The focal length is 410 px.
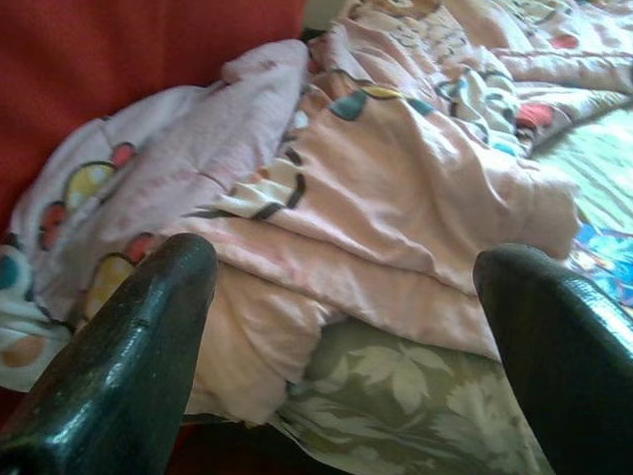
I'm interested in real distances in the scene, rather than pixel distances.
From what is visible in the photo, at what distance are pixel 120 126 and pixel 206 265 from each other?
0.404 meters

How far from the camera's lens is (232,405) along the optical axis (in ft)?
1.061

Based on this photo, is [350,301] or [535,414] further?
[350,301]

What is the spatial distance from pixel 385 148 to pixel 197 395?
27.3 cm

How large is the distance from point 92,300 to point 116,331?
13.54 inches

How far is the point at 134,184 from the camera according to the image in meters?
0.393

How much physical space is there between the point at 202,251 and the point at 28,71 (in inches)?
13.42

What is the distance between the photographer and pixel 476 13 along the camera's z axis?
802mm

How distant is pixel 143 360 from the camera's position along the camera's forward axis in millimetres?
61

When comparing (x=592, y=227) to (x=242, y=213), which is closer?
(x=242, y=213)

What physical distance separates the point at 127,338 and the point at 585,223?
0.519m

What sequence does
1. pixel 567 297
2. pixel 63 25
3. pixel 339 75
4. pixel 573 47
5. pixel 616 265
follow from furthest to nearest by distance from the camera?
pixel 573 47 > pixel 339 75 > pixel 616 265 > pixel 63 25 > pixel 567 297

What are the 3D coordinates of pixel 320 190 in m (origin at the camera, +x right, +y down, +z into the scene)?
(0.003, -0.042, 0.366)

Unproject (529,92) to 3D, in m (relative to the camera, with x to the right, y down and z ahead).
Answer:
(0.301, -0.205, 0.568)

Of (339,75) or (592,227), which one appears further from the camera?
(339,75)

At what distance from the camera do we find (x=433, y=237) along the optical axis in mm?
356

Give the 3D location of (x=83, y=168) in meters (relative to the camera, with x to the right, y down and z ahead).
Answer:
(-0.224, -0.066, 0.385)

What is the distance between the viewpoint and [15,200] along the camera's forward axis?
0.370m

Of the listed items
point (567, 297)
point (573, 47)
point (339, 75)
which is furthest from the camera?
point (573, 47)

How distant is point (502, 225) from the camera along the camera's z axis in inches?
13.98

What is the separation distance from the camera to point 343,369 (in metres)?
0.359

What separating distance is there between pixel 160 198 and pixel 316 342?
0.200 meters

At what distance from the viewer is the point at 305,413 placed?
407 mm
